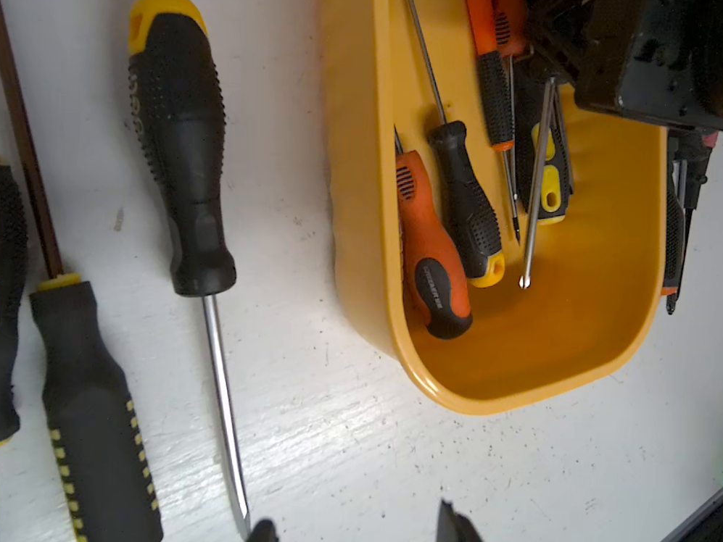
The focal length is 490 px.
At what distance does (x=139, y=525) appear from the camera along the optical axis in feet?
0.53

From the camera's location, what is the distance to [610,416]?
335 mm

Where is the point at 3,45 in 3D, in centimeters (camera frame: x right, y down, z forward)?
(-11.2, -6.6, 15.1)

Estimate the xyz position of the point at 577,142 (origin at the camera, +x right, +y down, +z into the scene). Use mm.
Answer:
(114, -64, 256)

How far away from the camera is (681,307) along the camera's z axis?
1.219 ft

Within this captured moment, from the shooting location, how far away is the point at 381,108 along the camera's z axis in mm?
152

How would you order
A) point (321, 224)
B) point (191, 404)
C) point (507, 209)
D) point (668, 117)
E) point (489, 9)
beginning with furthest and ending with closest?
point (507, 209), point (489, 9), point (321, 224), point (191, 404), point (668, 117)

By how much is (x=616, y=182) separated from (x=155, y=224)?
21.3cm

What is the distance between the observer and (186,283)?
0.559 feet

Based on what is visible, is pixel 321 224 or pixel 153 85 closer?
pixel 153 85

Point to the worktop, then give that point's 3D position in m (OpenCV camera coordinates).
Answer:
(344,437), at (-0.008, 0.072, 0.229)

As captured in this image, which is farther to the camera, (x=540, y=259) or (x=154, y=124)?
(x=540, y=259)

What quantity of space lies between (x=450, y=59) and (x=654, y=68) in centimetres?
12.1

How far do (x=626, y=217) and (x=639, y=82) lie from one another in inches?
4.53

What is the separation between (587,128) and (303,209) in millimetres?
154

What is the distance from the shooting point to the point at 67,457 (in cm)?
15.1

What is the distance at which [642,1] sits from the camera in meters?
0.13

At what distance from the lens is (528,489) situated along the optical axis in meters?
0.30
